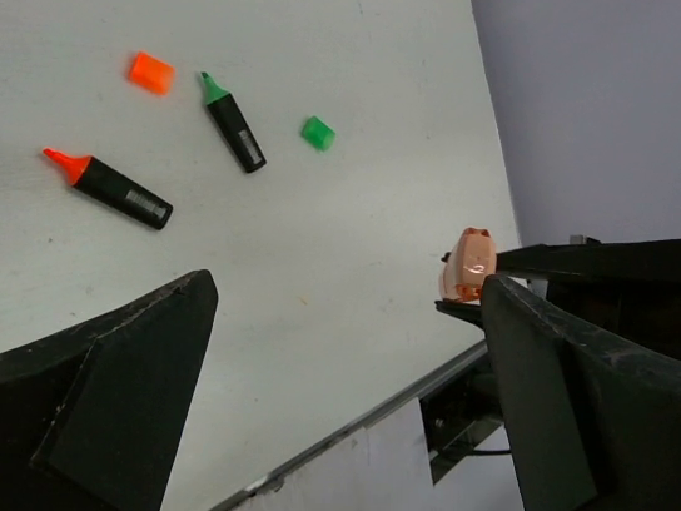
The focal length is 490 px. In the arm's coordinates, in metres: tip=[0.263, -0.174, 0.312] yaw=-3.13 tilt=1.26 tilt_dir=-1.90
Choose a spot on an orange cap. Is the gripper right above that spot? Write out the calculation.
Orange cap: at (152, 73)
Where the gripper would land: (67, 314)
Error right in the picture ≈ 0.032 m
Error up in the picture ≈ 0.198 m
Picture right, in the arm's axes = (cos(yaw), sin(yaw)) = (cos(-3.13), sin(-3.13)) = (-1.000, -0.012)
Picture up, in the arm's axes = (-sin(yaw), cos(yaw)) = (0.012, -1.000)
Move = error right * picture right + error up * picture up = 0.032 * (-1.000, -0.012) + 0.198 * (0.012, -1.000) = (-0.030, -0.198) m
New position = tip + move = (0.263, -0.174) + (-0.030, -0.198) = (0.233, -0.372) m
Distance to move = sqrt((-0.030)^2 + (-0.198)^2) = 0.200 m
Lined up (within 0.02 m)? 0.200 >= 0.02, so no
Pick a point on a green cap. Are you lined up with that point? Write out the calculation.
Green cap: at (316, 132)
Where the gripper would land: (67, 314)
Error right in the picture ≈ 0.206 m
Error up in the picture ≈ 0.200 m
Picture right, in the arm's axes = (cos(yaw), sin(yaw)) = (cos(-3.13), sin(-3.13)) = (-1.000, -0.012)
Picture up, in the arm's axes = (-sin(yaw), cos(yaw)) = (0.012, -1.000)
Move = error right * picture right + error up * picture up = 0.206 * (-1.000, -0.012) + 0.200 * (0.012, -1.000) = (-0.204, -0.202) m
New position = tip + move = (0.263, -0.174) + (-0.204, -0.202) = (0.059, -0.376) m
Distance to move = sqrt((-0.204)^2 + (-0.202)^2) = 0.287 m
Lined up (within 0.02 m)? 0.287 >= 0.02, so no
